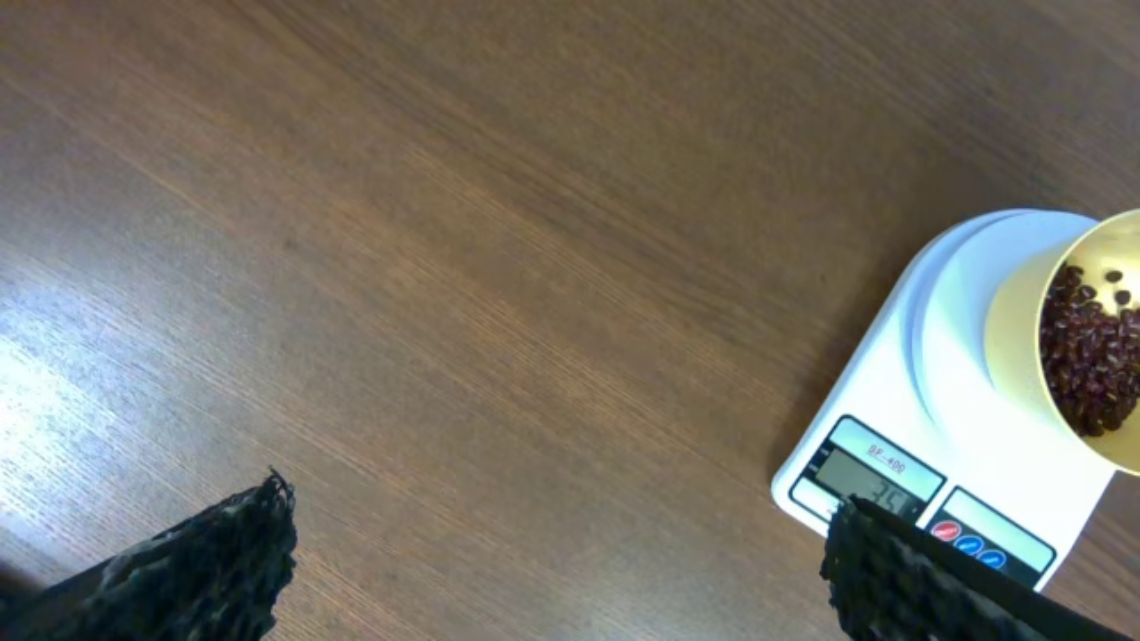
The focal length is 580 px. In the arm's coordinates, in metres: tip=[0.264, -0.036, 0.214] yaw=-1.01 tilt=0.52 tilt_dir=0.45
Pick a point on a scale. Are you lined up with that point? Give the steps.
Scale: pixel (920, 444)
Where the gripper would land: (542, 407)
Offset right in the image ≈ 0.202 m
Offset up in the image ≈ -0.017 m
Image right, in the arm's axes = (cos(yaw), sin(yaw)) = (cos(-1.01), sin(-1.01)) = (0.532, -0.847)
Image up, in the arm's axes = (-sin(yaw), cos(yaw)) = (0.847, 0.532)
Move = offset right × image right + offset up × image up = 0.202 × (0.532, -0.847) + (-0.017) × (0.847, 0.532) = (0.093, -0.180) m
Goal = tip + move = (0.264, -0.036) + (0.093, -0.180) = (0.357, -0.216) m
Length of the move = √(0.093² + (-0.180)²) = 0.203 m
Lined up (within 0.02 m)? 0.203 ≥ 0.02, so no
